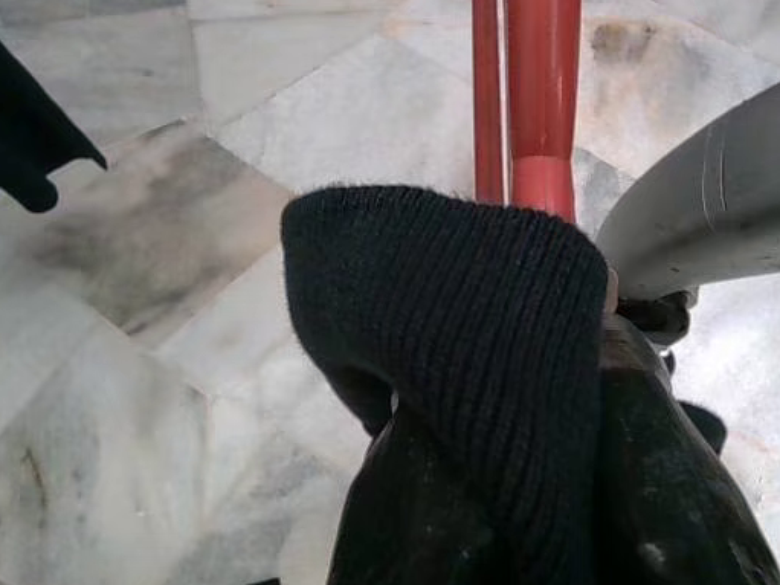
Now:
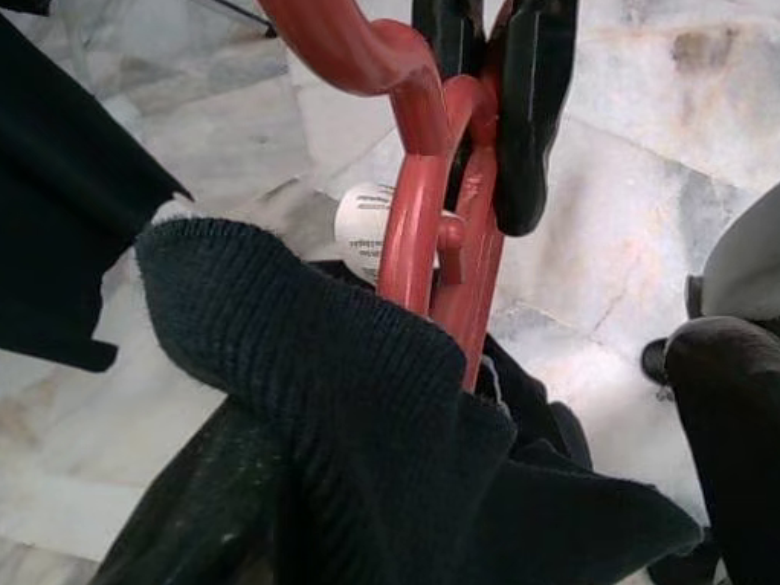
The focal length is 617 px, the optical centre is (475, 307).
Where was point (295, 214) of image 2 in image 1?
[178, 159]
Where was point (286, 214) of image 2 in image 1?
[168, 158]
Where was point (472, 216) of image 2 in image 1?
moved
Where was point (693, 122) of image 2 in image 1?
[605, 113]
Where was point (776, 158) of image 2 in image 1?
hidden
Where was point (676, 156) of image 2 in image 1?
[586, 144]
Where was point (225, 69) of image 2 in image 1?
out of view
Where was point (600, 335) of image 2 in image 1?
hidden
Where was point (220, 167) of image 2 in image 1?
[95, 97]
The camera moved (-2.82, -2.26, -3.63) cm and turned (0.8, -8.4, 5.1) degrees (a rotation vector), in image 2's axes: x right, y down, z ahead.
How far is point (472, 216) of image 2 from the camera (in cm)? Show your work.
Same point in image 1: it moved, so can't triangulate
Depth by eye ≈ 15.9 cm
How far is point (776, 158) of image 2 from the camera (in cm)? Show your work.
Same point in image 1: hidden, so can't triangulate
Depth by eye ≈ 90.7 cm
